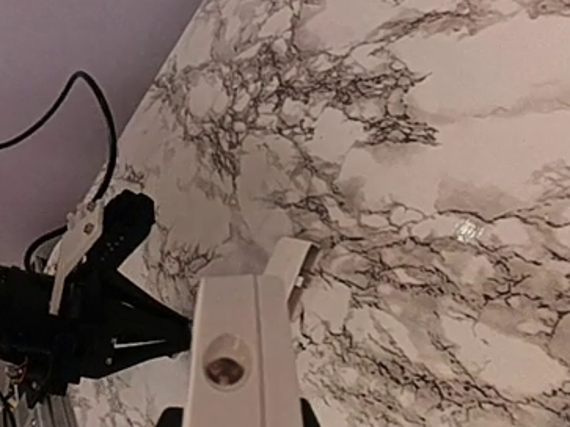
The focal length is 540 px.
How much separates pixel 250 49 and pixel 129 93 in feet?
1.043

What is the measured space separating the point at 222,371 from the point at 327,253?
283mm

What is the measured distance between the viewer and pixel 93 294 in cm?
34.3

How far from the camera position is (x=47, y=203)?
0.795 m

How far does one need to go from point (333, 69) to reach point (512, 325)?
267 mm

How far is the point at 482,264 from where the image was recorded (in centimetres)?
26.5

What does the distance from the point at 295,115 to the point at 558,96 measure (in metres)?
0.232

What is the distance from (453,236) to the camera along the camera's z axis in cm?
28.6

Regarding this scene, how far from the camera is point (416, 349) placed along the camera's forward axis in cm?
27.3

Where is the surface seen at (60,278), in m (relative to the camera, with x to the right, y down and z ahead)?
(-0.146, 0.045, 0.333)

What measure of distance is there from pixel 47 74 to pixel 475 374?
2.366ft

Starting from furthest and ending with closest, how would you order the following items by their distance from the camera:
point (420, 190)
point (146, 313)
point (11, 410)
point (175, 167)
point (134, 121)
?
1. point (134, 121)
2. point (11, 410)
3. point (175, 167)
4. point (146, 313)
5. point (420, 190)

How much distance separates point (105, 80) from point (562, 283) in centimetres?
72.5

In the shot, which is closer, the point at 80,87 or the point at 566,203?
the point at 566,203

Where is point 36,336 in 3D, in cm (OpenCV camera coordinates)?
(-16.1, 8.5, 32.6)

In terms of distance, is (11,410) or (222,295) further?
(11,410)

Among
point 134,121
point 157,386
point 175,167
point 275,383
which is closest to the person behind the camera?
point 275,383

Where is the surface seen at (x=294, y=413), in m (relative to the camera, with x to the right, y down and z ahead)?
(0.002, 0.025, 0.065)

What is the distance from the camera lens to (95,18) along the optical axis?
2.446 feet

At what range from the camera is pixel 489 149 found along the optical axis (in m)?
0.289

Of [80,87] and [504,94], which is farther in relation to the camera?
[80,87]

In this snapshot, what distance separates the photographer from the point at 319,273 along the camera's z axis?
0.351 meters

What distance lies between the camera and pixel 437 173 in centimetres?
31.2
